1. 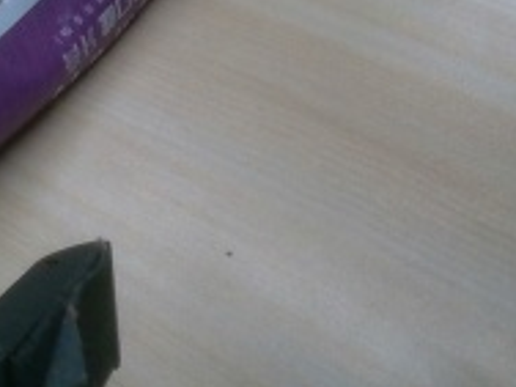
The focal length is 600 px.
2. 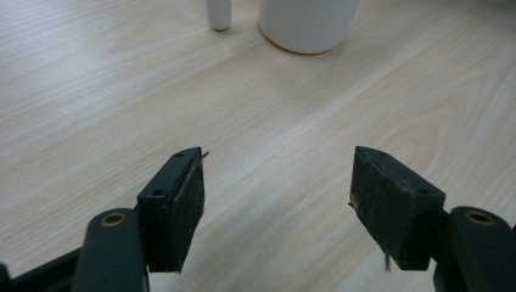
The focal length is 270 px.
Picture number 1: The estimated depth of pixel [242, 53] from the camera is 17.4 cm.
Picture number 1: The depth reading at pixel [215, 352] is 13.1 cm.
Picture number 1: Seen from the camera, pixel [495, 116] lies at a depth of 15.4 cm.
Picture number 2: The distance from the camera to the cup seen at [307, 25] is 17.9 cm.
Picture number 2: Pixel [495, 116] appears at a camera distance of 18.4 cm.
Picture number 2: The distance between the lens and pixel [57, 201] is 12.7 cm.
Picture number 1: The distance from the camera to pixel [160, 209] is 15.1 cm.
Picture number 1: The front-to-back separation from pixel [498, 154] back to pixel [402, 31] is 2.3 cm.
